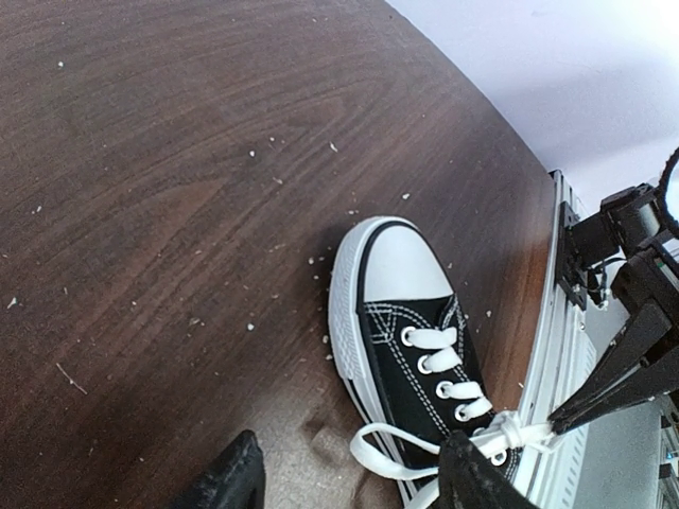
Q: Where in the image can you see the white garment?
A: Not in view
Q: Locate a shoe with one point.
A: column 415, row 338
